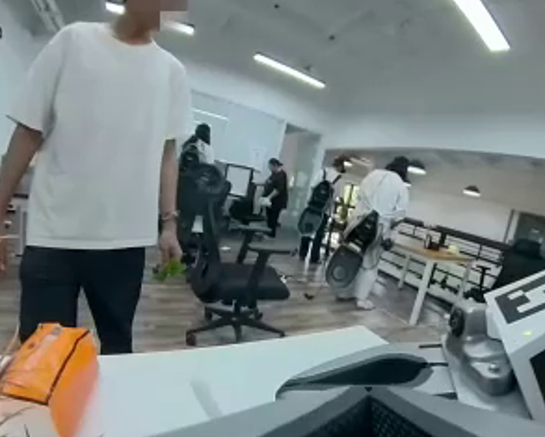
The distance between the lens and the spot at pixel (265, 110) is 211.5 inches.
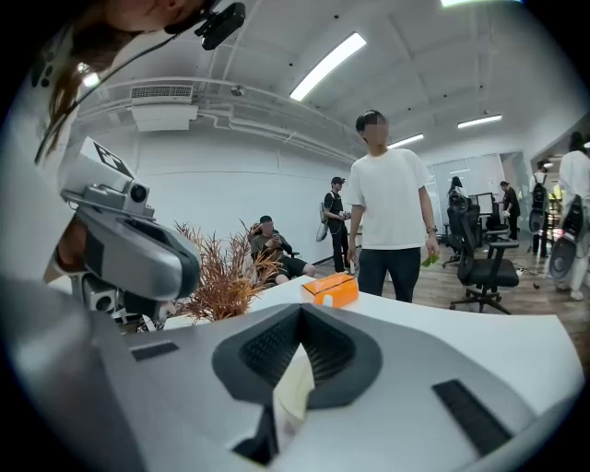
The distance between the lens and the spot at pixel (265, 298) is 19.0 inches.
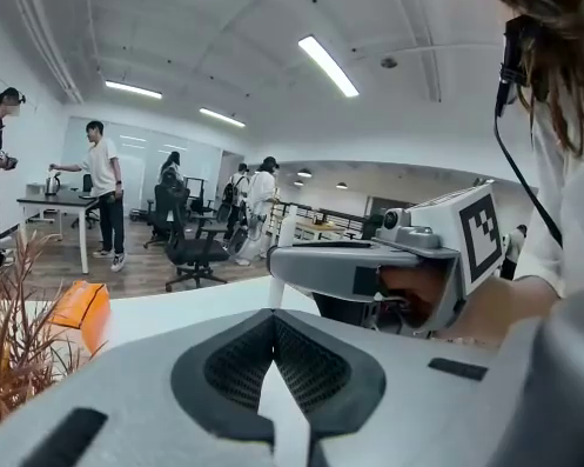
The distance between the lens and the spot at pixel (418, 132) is 104.5 inches.
